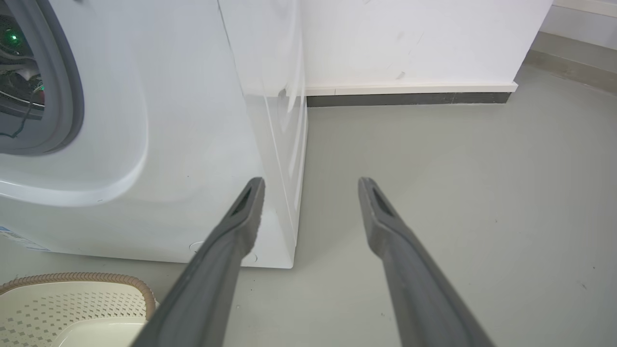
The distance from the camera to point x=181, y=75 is 16.6 centimeters.
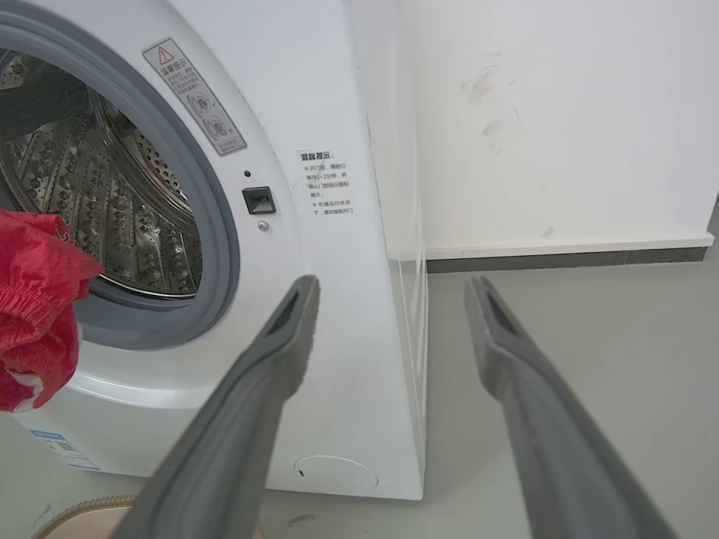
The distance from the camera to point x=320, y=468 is 49.3 centimeters.
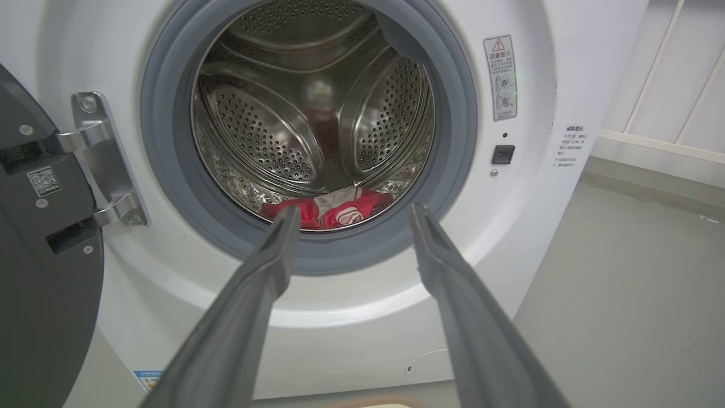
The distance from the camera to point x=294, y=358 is 43.1 centimeters.
